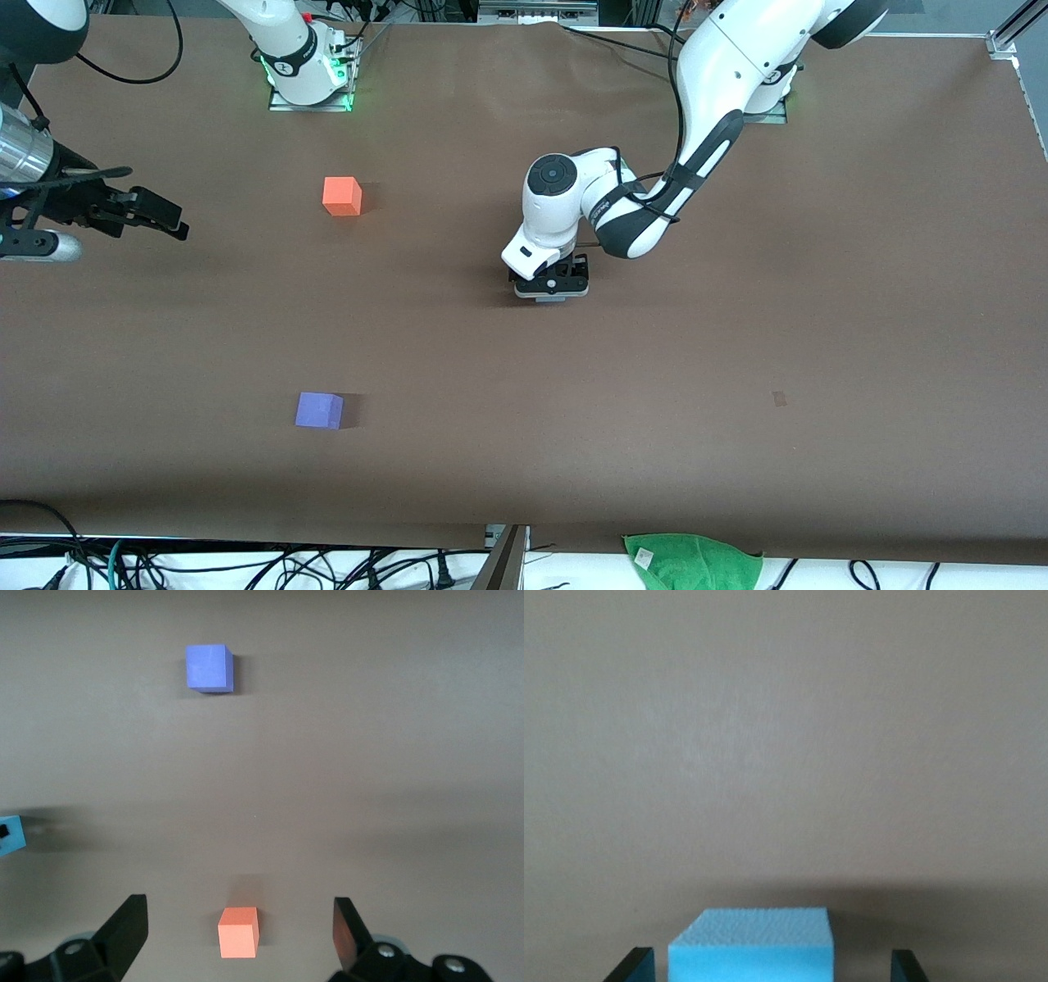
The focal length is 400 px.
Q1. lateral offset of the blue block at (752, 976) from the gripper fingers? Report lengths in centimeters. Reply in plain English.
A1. About 0.5 centimetres left, I think.

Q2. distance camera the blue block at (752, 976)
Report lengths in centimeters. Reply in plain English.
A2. About 12.8 centimetres from the camera.

